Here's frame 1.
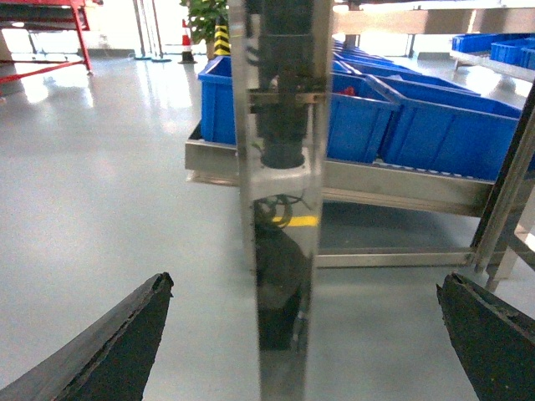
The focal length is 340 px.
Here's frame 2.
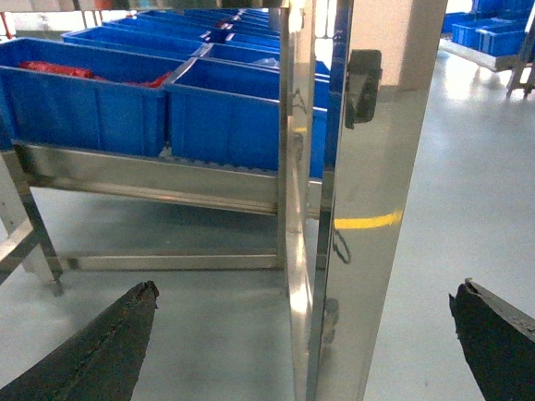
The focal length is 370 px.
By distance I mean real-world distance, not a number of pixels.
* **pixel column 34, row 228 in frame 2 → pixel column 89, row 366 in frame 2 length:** 0.87 meters
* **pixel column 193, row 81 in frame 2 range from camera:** 1.05 meters
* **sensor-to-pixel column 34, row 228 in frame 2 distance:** 0.80 meters
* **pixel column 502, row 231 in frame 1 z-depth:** 0.83 meters
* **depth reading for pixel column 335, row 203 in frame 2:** 0.19 meters
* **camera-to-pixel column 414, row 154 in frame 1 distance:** 0.88 meters
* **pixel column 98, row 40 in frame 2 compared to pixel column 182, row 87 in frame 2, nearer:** Pixel column 182, row 87 in frame 2
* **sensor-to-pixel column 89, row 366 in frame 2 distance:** 0.07 meters
